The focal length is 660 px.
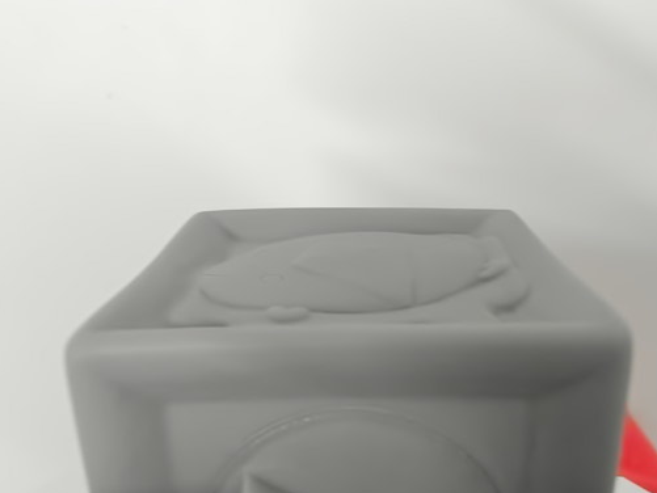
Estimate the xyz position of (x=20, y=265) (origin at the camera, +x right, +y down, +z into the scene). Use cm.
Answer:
(-9.9, 0.6, 22.1)

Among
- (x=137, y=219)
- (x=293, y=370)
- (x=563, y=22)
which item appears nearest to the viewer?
(x=293, y=370)

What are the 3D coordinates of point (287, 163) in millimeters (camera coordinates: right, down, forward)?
(-13, -26, 209)

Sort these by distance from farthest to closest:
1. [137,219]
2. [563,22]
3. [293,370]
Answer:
[137,219] → [563,22] → [293,370]

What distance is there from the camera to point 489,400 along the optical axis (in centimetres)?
7.6

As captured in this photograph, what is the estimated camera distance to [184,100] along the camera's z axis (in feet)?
0.673

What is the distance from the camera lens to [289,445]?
77 mm

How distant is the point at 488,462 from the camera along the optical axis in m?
0.078

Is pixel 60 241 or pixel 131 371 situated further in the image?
pixel 60 241

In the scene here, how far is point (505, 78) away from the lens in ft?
0.655

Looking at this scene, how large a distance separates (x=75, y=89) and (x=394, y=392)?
16.8 cm

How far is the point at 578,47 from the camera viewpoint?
7.73 inches

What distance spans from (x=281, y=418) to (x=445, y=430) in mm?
19

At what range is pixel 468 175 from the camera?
0.680ft

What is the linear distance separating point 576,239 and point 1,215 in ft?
0.600

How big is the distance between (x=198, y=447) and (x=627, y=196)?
174 millimetres

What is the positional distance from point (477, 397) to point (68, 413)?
0.196m

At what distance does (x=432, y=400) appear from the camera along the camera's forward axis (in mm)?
75

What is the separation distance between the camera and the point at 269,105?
0.205m

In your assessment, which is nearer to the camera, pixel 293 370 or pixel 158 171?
pixel 293 370

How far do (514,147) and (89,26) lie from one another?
132 millimetres

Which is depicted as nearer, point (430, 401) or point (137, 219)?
point (430, 401)

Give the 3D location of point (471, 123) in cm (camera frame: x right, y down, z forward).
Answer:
(4.4, -3.8, 20.3)
